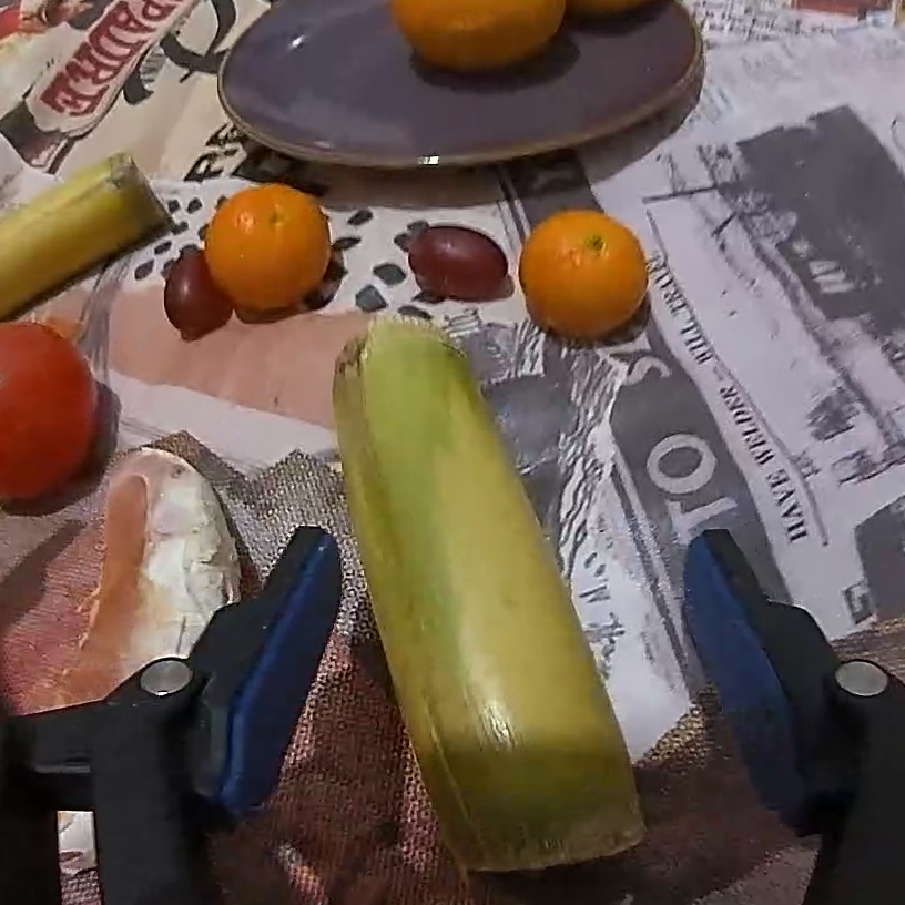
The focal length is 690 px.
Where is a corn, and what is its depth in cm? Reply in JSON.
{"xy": [518, 745], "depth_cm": 9.3}
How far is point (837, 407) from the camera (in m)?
0.158
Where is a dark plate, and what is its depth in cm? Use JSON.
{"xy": [321, 79], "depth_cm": 25.5}
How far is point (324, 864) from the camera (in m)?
0.100
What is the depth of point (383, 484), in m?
0.126
